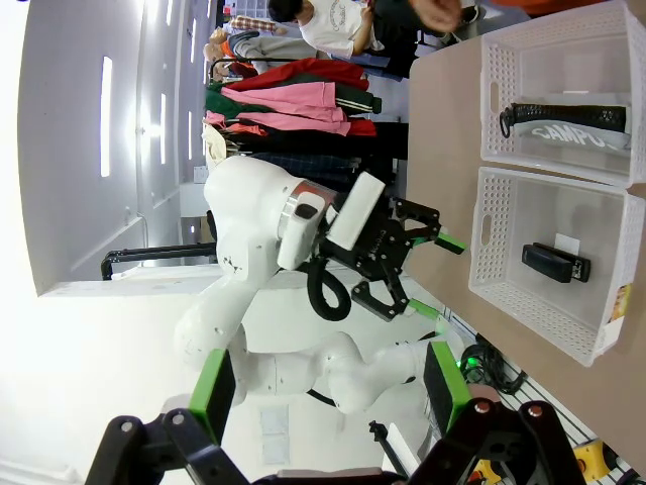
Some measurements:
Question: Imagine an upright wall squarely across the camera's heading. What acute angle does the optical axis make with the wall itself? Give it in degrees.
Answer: approx. 78 deg

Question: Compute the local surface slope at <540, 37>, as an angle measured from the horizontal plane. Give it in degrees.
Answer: approx. 79 deg

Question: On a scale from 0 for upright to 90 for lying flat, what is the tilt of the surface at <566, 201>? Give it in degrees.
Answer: approx. 89 deg

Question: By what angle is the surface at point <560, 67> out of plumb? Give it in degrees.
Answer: approx. 90 deg

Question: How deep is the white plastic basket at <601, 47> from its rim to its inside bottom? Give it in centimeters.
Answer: approx. 7 cm

